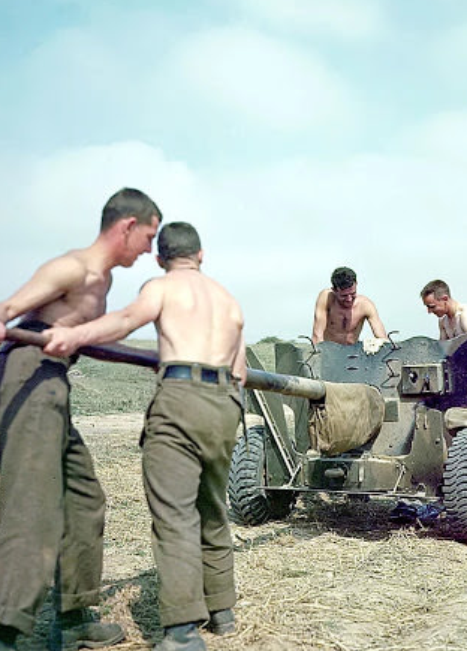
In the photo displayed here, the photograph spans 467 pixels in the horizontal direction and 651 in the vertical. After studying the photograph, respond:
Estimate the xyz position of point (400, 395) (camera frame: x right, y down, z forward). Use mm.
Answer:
(1357, 573, 7379)

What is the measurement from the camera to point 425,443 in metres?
7.12

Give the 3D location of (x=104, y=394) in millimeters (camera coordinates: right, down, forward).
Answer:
(-3951, 2108, 28059)

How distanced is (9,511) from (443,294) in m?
5.40

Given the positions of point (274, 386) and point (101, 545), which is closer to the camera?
point (101, 545)

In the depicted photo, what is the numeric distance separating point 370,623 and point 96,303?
7.20 ft

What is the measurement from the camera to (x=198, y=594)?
153 inches

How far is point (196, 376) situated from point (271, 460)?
145 inches

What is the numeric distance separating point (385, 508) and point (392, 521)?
3.36 ft

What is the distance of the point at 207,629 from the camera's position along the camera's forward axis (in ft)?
14.6

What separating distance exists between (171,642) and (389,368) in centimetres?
424

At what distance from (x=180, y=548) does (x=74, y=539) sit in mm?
522

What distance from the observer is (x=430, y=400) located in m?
7.43

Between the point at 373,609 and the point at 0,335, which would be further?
the point at 373,609

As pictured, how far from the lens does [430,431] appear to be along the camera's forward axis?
7.16m

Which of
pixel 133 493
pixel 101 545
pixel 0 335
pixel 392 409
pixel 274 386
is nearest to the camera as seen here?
pixel 0 335

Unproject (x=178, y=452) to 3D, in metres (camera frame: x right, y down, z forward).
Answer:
(-0.24, 0.55, 3.98)

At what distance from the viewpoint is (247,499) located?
24.8 ft

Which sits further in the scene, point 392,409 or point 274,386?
point 392,409

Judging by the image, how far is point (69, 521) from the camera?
408 cm

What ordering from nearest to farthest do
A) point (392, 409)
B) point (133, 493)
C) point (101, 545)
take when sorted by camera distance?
point (101, 545), point (392, 409), point (133, 493)

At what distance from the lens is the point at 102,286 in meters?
4.04

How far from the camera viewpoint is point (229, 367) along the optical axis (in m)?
4.18
